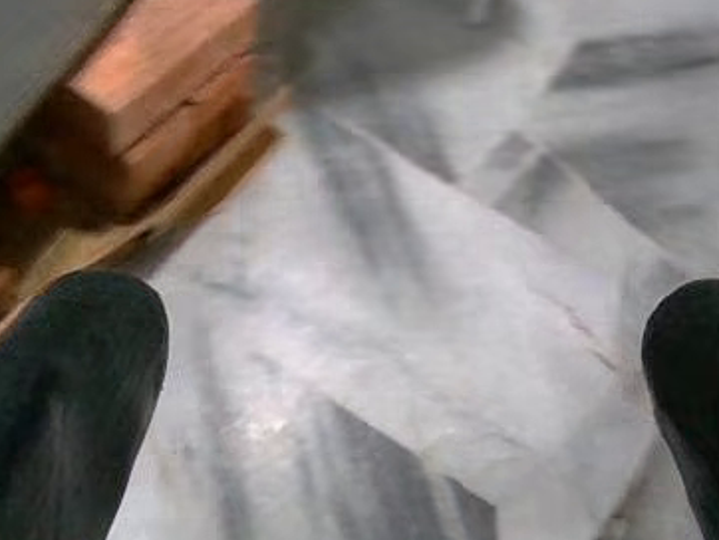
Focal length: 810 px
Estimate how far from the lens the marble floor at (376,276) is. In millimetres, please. Depth: 874 mm.
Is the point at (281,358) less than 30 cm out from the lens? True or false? false
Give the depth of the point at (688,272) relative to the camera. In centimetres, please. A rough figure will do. Maybe 96 cm.
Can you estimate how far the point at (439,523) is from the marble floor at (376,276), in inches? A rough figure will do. That's roughly 10 in.
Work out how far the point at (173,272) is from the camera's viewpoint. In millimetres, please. 828 mm from the camera.
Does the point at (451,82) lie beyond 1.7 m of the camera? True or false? false
